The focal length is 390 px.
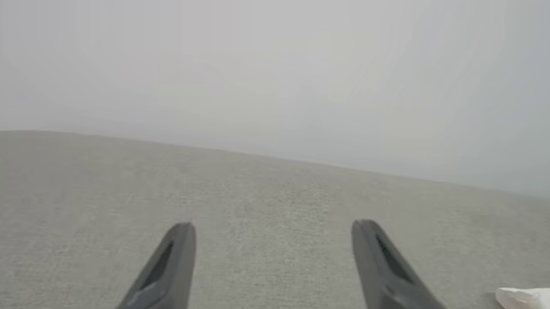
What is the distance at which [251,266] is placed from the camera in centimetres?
28.3

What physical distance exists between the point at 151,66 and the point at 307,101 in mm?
214

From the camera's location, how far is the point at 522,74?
0.584 m

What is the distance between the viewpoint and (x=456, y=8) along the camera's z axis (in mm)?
531

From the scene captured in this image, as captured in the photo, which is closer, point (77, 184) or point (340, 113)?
point (77, 184)

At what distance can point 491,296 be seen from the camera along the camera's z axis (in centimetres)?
29.2

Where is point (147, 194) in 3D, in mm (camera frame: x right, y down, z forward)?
(-113, 36, 349)

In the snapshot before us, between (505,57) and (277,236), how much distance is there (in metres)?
0.464

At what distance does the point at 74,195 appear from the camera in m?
0.334

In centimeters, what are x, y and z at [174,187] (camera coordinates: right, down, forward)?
(-9.3, 3.1, 36.4)

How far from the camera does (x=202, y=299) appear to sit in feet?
0.824

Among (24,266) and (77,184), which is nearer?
(24,266)

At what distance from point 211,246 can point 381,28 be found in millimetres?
383

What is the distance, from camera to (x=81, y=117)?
54.1 centimetres

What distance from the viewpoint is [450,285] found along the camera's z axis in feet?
0.970

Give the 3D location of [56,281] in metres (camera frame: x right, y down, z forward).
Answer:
(-0.142, 0.083, 0.250)

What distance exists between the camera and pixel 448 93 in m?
0.583

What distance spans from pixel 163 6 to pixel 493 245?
448 mm

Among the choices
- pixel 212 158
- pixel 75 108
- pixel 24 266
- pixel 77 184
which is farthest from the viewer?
pixel 75 108

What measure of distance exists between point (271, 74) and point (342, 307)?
0.355 metres

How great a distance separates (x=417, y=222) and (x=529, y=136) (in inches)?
15.58

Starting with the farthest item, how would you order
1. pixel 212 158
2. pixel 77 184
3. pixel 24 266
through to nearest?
1. pixel 212 158
2. pixel 77 184
3. pixel 24 266

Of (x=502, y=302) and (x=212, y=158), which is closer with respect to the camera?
(x=502, y=302)
